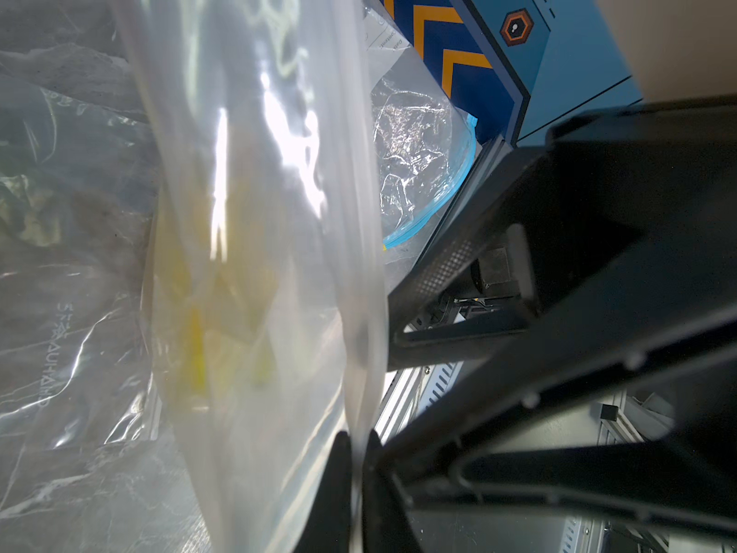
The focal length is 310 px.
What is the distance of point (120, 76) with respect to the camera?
28.4cm

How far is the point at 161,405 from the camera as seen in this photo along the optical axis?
0.27 meters

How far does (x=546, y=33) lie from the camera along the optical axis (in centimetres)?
45.9

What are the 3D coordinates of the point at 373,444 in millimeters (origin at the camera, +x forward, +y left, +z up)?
(91, -1, -46)

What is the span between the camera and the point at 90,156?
264 millimetres

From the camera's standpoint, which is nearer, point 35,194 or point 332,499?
point 332,499

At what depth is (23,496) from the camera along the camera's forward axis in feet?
0.72

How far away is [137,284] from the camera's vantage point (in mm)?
271

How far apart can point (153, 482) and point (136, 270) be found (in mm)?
171

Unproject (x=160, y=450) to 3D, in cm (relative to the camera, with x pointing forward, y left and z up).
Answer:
(26.5, 18.1, -14.1)

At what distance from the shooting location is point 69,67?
0.27 metres

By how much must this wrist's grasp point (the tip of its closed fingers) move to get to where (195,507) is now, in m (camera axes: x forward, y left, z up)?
(0.177, 0.150, -0.143)

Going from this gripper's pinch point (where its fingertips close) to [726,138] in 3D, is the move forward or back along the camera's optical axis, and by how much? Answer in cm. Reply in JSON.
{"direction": "back", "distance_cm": 3.4}

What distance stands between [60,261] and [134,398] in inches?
4.80

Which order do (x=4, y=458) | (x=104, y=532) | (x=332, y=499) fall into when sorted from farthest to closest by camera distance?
1. (x=104, y=532)
2. (x=4, y=458)
3. (x=332, y=499)

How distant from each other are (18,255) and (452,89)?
0.64m

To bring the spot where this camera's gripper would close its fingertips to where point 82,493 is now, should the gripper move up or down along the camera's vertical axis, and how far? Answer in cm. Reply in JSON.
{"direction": "down", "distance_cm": 10.9}

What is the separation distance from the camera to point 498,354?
65 mm

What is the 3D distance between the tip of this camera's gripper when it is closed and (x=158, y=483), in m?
0.27

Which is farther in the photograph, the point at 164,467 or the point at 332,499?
the point at 164,467

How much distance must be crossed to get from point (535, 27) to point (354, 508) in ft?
1.99

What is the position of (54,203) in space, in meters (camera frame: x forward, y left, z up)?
(0.248, 0.262, 0.057)

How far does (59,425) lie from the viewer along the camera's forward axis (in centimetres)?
23.4

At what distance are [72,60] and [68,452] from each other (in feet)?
1.03

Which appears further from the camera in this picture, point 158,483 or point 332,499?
point 158,483

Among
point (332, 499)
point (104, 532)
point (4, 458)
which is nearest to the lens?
point (332, 499)

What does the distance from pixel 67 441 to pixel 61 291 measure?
11.0 centimetres
